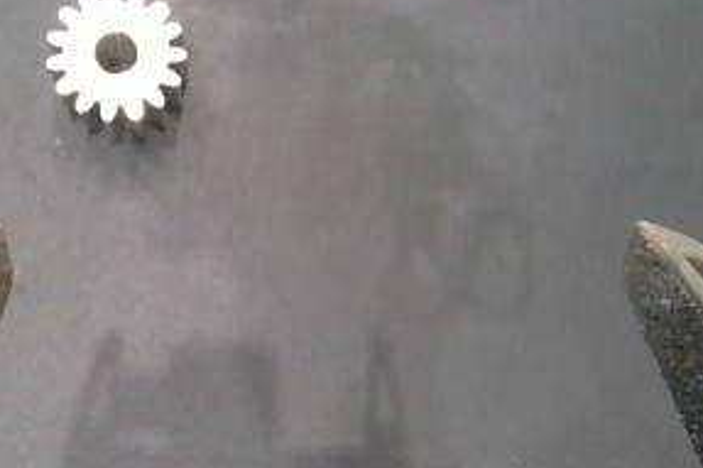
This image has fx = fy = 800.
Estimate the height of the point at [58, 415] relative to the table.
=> Its height is 0.0 inches.
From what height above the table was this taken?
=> The camera is at 12.4 inches.
